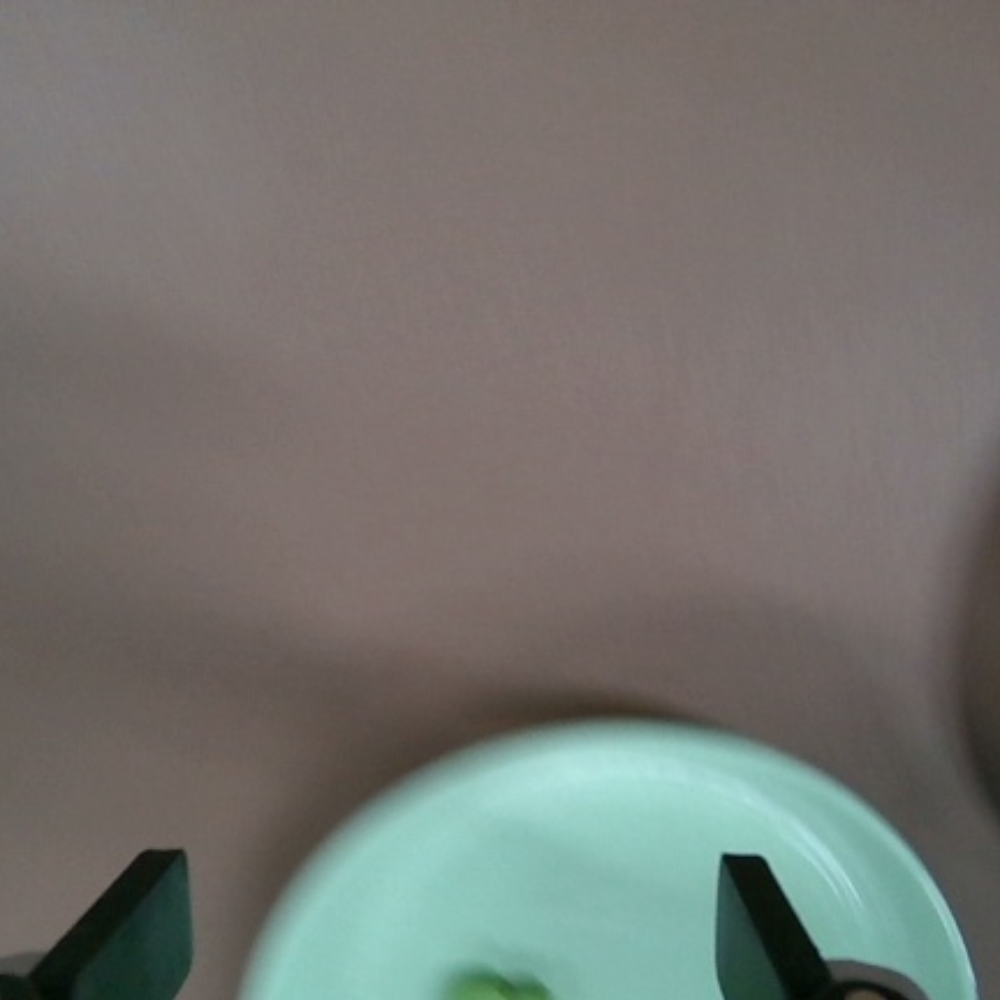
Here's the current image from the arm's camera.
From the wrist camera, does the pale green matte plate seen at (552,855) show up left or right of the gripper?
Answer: Looks like right.
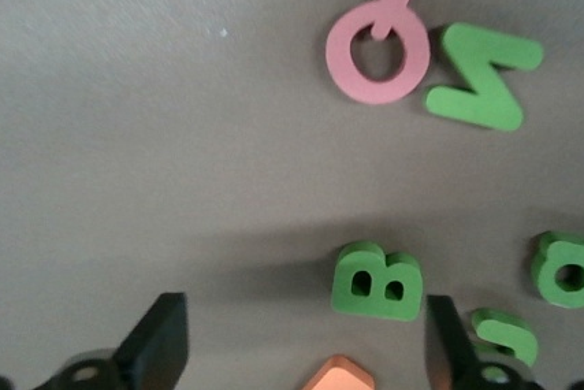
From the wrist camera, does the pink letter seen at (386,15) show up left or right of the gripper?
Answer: Looks like right.
